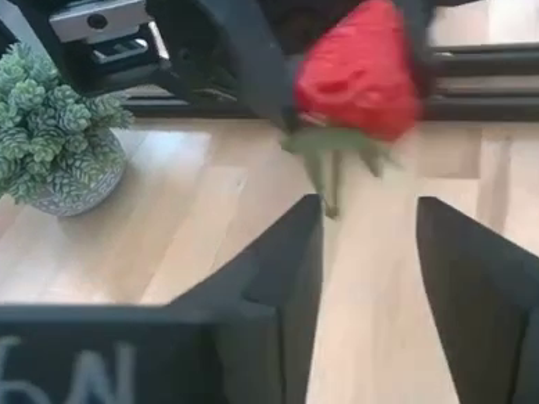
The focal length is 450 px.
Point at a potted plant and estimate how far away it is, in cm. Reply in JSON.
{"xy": [22, 134], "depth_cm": 31.8}
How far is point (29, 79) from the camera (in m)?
0.328
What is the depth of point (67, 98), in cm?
32.7
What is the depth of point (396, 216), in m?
0.328
